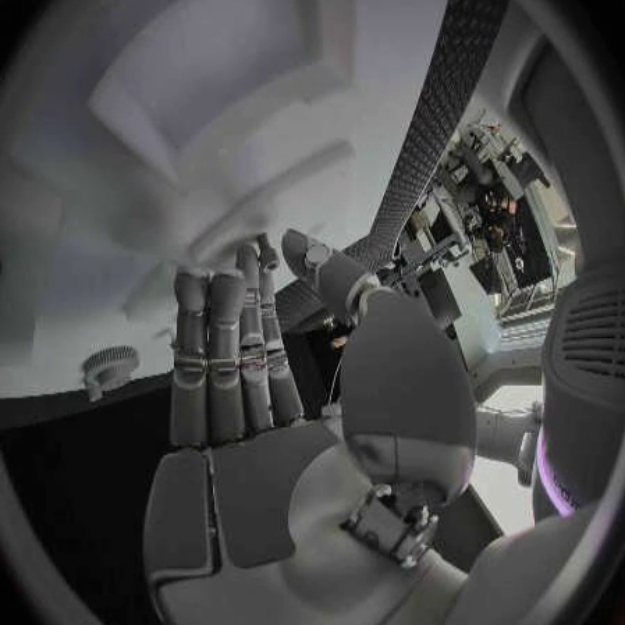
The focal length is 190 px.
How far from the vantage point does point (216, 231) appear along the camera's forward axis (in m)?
0.096

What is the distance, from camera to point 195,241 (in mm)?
92

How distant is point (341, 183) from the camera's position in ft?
0.387

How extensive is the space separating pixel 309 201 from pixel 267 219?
0.098ft

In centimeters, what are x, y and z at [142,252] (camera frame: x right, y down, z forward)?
(-8.8, -2.5, 7.0)

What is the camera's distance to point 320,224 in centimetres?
15.3

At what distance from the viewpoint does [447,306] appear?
3.631 feet

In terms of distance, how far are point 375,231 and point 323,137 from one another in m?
0.208

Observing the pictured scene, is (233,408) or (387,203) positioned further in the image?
(387,203)

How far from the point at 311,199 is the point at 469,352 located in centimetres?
392.6

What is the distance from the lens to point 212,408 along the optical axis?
0.076m

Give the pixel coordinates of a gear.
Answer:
(110, 368)

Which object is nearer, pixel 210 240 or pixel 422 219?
pixel 210 240

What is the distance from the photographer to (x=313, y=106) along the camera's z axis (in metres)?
0.062

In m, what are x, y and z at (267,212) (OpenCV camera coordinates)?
(-0.027, -0.049, 0.105)

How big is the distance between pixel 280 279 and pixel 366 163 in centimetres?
13.9

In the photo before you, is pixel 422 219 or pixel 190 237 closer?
pixel 190 237

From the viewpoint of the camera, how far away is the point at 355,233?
21.9 cm
